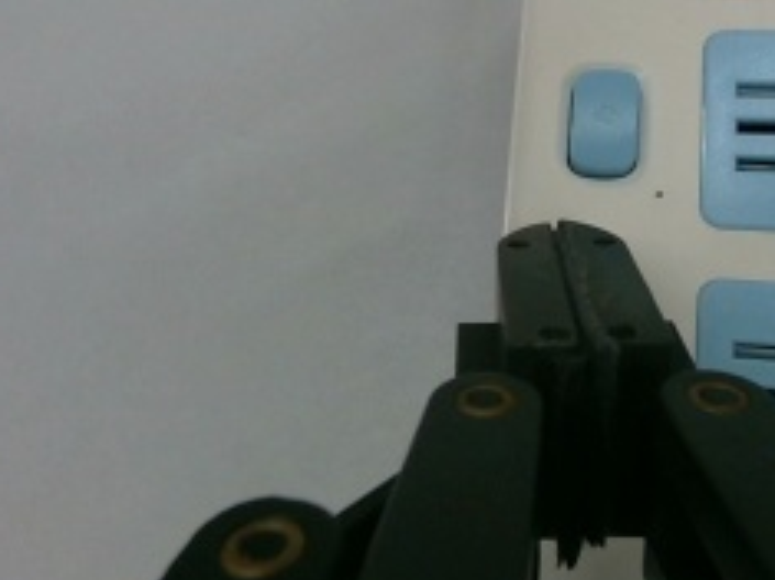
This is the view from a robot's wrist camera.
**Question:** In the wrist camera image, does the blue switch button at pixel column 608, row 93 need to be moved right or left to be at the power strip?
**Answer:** Right

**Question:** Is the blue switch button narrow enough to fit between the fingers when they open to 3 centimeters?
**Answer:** Yes

